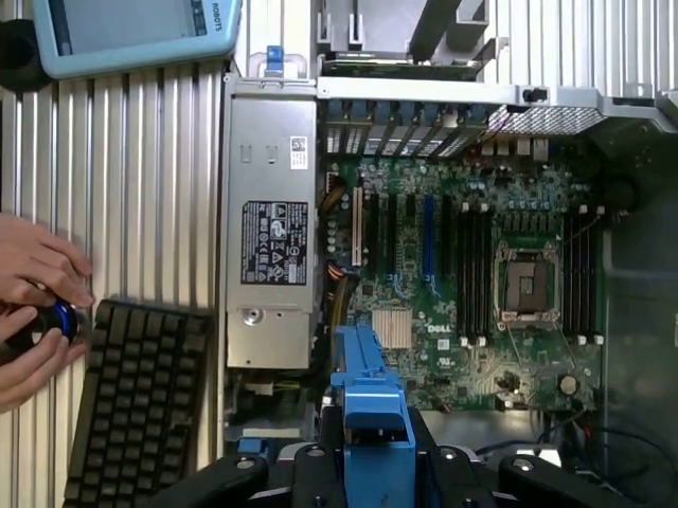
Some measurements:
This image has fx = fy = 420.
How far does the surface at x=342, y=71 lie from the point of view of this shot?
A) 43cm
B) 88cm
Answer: A
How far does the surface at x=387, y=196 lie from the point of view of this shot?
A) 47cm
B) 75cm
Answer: A
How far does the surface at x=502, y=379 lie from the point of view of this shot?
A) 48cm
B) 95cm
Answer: A
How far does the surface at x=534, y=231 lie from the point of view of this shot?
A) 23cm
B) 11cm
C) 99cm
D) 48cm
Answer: D
